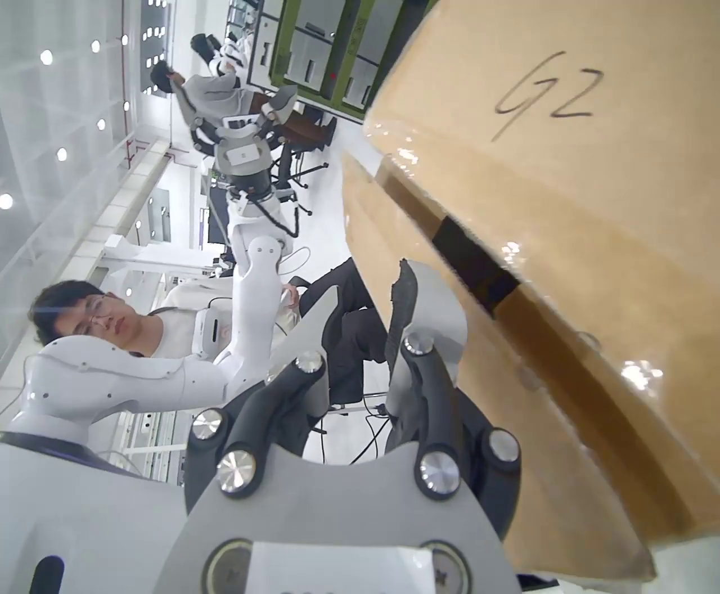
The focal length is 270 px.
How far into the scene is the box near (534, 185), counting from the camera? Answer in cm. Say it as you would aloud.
eleven centimetres
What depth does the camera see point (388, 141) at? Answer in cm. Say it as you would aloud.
twenty centimetres
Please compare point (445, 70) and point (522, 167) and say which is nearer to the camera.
point (522, 167)
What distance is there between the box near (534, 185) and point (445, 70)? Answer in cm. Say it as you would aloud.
eleven centimetres
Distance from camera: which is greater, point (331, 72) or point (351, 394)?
point (331, 72)
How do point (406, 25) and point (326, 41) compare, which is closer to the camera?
point (406, 25)
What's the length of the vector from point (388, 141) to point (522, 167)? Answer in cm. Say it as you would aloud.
twelve centimetres
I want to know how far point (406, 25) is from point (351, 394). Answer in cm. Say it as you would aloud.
one hundred seventy-four centimetres
